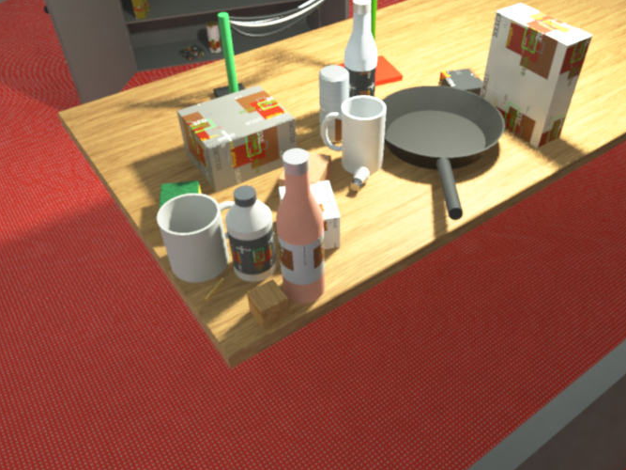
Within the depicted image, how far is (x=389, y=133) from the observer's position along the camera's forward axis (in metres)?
1.086

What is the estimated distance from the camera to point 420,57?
4.296 ft

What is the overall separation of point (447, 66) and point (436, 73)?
0.044 metres

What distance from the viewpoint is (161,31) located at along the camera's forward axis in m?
2.724

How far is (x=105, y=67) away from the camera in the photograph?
232.9cm

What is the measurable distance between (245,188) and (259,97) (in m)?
0.321

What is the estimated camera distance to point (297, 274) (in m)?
0.759

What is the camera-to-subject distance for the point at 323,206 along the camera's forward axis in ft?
2.795

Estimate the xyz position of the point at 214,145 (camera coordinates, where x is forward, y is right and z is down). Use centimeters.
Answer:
(92.4, -15.8, -14.4)

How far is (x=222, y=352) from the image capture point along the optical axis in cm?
75.9

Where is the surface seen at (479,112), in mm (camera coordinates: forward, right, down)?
(1096, 321, -237)

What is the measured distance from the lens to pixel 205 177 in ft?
3.308

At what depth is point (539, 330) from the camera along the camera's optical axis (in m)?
1.509

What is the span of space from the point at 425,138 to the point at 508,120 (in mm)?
165

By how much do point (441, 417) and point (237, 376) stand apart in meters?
0.508

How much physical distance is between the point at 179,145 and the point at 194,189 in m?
0.189

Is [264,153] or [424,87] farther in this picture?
[424,87]

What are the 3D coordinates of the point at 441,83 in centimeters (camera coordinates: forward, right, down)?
(121.2, 27.5, -32.4)

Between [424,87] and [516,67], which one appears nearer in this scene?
[516,67]

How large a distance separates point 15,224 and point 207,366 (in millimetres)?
885
